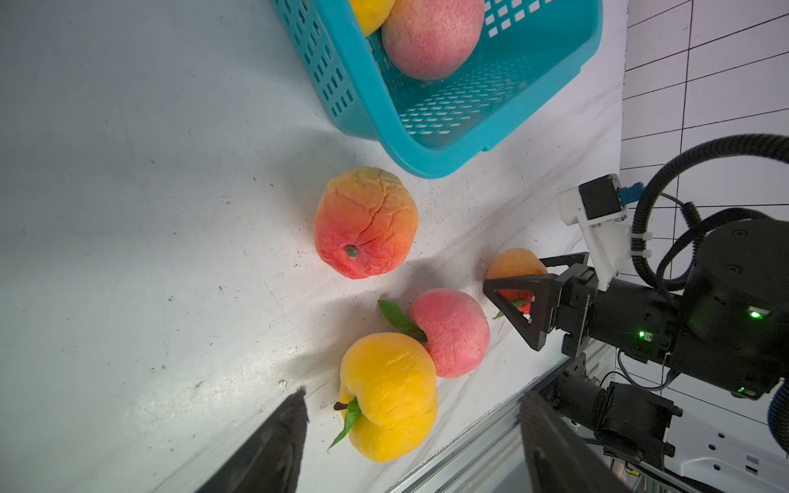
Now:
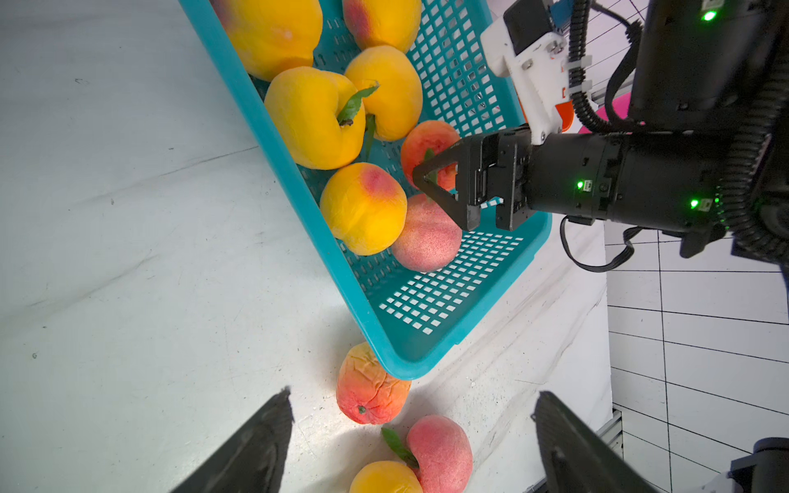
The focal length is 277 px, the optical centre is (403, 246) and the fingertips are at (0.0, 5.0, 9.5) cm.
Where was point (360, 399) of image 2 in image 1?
[348, 231]
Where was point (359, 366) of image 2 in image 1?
[345, 190]
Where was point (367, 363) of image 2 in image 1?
[356, 185]
